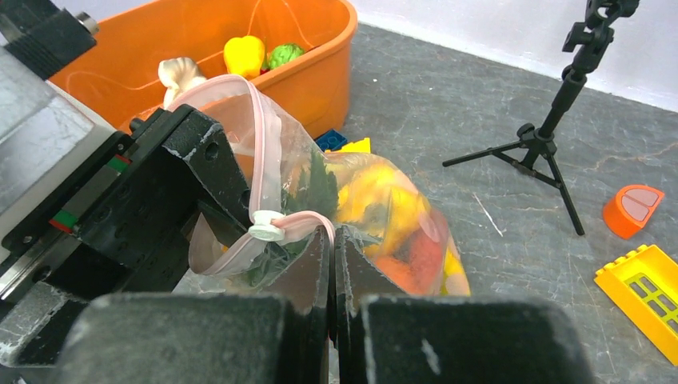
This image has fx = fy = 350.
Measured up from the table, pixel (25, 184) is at 32.2 centimetres.
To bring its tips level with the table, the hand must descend 26.1 centimetres.
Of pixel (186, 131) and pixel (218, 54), pixel (186, 131) is higher.
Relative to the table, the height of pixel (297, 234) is 25.7 centimetres.
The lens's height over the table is 39.3 centimetres.
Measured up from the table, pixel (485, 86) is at 0.0 centimetres.
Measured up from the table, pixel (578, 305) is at 0.0 centimetres.
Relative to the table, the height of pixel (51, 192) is 31.5 centimetres.
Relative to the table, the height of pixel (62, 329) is 29.5 centimetres.
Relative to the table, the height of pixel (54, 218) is 30.8 centimetres.
